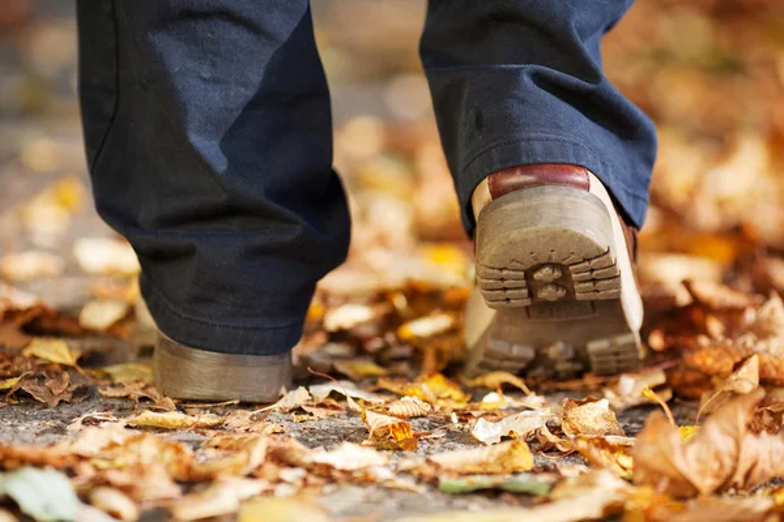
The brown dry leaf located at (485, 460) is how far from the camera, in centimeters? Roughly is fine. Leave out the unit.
79
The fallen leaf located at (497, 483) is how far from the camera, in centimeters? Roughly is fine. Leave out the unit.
76
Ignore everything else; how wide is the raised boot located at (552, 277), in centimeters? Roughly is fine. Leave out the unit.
10
